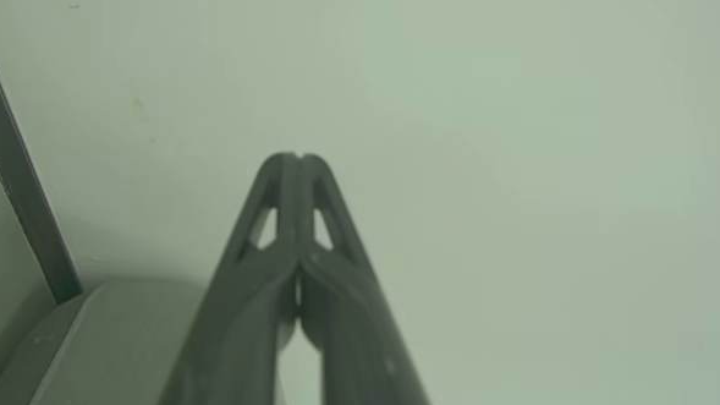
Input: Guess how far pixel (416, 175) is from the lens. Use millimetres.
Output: 734 millimetres
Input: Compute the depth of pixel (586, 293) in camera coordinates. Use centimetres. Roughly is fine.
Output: 83 centimetres
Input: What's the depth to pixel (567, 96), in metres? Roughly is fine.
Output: 0.67 metres
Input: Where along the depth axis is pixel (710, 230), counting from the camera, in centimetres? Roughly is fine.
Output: 76 centimetres
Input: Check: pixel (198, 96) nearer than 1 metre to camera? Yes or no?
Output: yes
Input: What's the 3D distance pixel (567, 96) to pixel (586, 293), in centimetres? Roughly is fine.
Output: 29 centimetres
